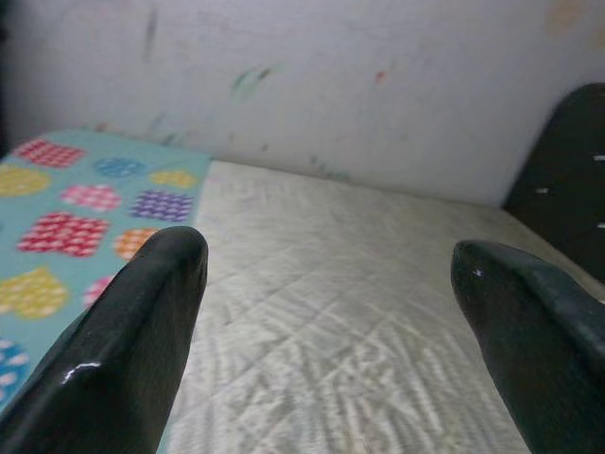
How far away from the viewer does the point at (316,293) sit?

Around 0.795 m

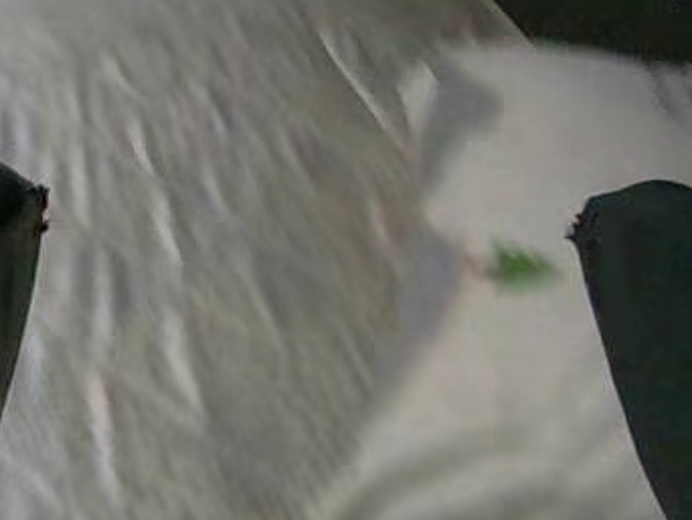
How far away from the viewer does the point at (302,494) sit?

Around 0.552 m

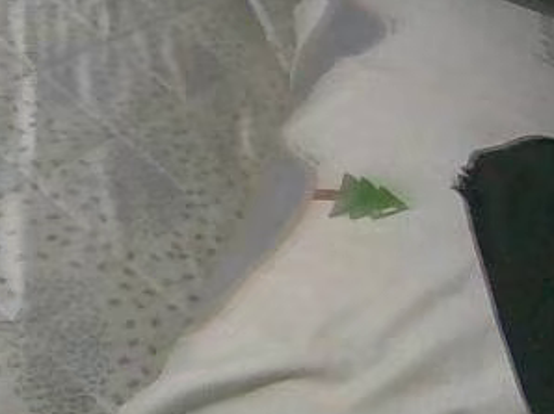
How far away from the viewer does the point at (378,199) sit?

Around 0.502 m

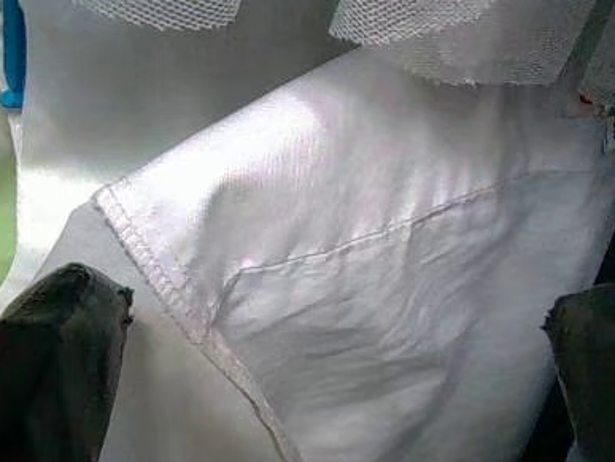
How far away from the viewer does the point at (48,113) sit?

Around 0.185 m

